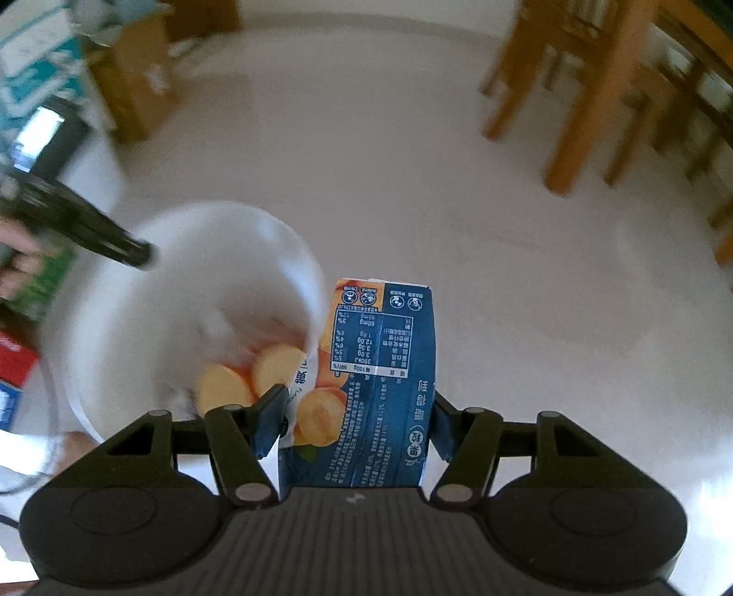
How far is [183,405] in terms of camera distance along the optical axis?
1.032ft

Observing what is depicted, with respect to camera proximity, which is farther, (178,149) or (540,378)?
(178,149)

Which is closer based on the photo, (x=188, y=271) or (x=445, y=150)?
(x=188, y=271)

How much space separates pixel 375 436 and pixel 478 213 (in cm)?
56.4

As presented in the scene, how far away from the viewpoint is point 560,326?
1.586 feet

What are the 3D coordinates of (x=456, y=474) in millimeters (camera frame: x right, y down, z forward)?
(20, 33, 64)

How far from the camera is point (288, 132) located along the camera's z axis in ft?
2.17

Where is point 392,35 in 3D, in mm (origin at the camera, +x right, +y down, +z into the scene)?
(133, -1202, 1069)

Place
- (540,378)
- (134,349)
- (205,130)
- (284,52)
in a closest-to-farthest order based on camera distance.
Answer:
(134,349) → (540,378) → (205,130) → (284,52)

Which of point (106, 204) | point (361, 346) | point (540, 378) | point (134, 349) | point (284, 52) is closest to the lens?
point (361, 346)

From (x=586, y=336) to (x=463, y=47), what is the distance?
1.33m

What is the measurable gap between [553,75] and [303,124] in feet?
3.69

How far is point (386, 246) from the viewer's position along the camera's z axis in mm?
528

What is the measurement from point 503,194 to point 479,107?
0.39m

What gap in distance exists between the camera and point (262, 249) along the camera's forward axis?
26.7 cm

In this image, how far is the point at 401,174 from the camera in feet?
2.00

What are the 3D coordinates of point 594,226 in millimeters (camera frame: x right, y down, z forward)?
(512, -203, 600)

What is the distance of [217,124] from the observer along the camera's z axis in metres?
0.68

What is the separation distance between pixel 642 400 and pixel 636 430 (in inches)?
2.27

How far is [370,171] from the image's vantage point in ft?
2.00

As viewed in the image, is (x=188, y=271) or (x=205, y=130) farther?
(x=205, y=130)

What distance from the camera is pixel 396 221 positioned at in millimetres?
554

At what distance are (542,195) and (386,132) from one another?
0.37 m
